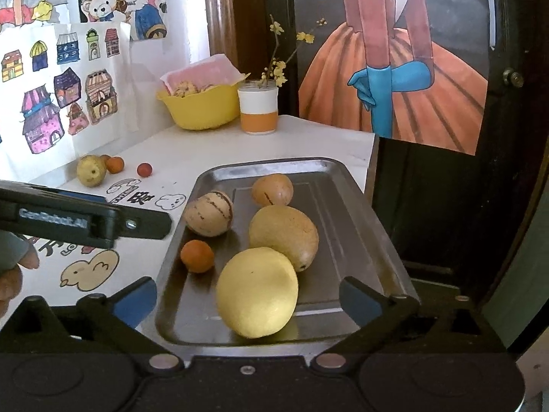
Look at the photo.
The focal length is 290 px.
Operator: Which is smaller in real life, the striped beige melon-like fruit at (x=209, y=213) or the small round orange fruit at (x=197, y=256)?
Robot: The small round orange fruit.
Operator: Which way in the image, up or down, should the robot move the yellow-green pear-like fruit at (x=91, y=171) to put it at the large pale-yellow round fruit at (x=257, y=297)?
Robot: Down.
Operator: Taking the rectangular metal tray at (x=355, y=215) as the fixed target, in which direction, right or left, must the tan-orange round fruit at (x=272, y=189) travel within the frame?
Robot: Right.
